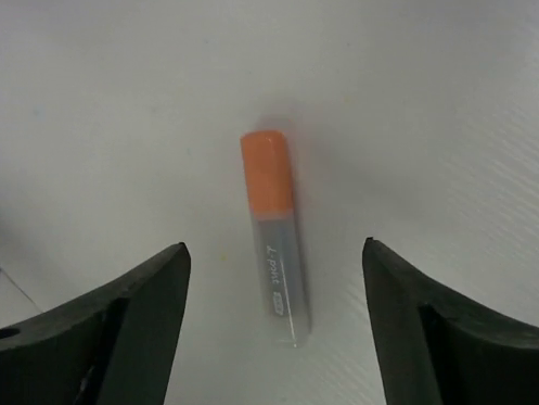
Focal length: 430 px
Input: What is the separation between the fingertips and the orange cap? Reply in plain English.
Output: Straight-line range from the fingertips to the orange cap: 8.0 cm.
